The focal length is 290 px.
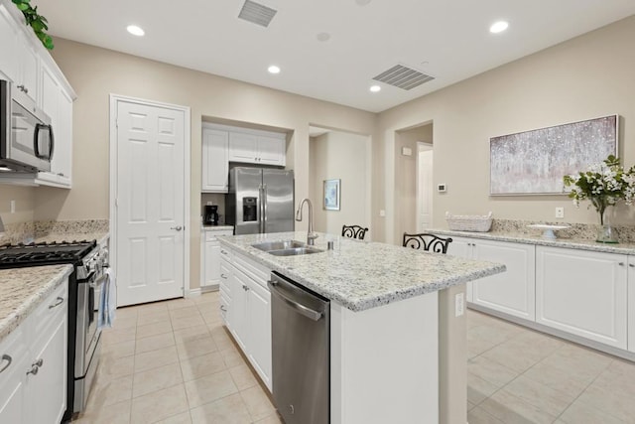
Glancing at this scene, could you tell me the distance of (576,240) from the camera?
2826mm

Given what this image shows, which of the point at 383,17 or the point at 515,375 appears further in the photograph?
the point at 383,17

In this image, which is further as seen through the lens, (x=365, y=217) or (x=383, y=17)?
(x=365, y=217)

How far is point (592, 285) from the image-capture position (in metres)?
2.50

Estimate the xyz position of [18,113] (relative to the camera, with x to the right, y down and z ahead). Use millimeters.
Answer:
(-1559, -512, 1521)

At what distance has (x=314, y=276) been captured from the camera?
1.36 m

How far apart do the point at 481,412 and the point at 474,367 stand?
20.6 inches

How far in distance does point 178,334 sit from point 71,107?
8.87 feet

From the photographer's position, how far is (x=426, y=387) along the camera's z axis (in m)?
1.37

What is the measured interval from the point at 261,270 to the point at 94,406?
1.32 meters

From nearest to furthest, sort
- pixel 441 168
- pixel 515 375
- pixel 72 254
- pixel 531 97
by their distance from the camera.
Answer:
pixel 72 254, pixel 515 375, pixel 531 97, pixel 441 168

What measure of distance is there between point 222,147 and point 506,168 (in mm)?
3878

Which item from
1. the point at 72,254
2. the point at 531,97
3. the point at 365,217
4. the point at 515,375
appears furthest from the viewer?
the point at 365,217

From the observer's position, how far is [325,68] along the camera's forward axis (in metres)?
3.88

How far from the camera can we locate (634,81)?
107 inches

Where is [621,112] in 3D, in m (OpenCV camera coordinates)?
(2.90, -0.95, 2.79)

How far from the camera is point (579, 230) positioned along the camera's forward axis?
3.03m

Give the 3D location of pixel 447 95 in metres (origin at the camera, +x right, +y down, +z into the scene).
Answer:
(1.95, -1.73, 4.36)

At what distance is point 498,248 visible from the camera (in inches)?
124

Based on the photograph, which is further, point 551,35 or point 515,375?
point 551,35

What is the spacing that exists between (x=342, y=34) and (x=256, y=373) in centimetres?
331

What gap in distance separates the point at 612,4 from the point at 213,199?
4.99 metres

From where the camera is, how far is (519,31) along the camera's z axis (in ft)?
9.86
